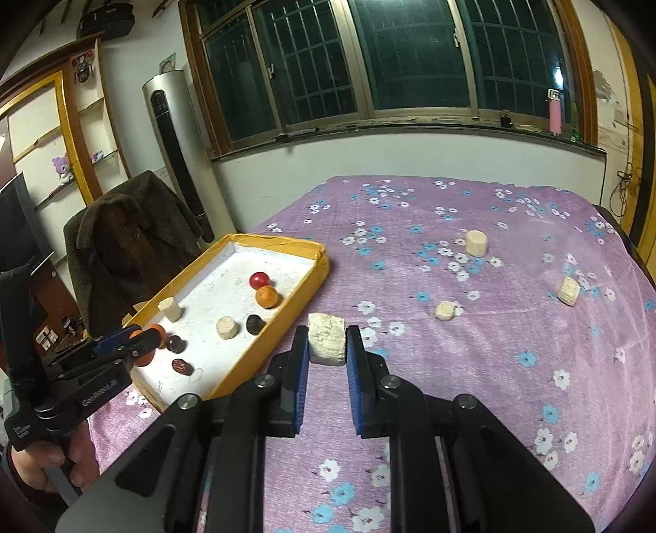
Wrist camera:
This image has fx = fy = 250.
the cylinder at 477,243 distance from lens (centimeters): 32.2
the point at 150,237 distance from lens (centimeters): 88.2
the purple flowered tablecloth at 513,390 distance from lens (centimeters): 16.9
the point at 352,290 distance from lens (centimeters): 33.9
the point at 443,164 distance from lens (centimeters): 110.2
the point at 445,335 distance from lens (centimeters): 24.3
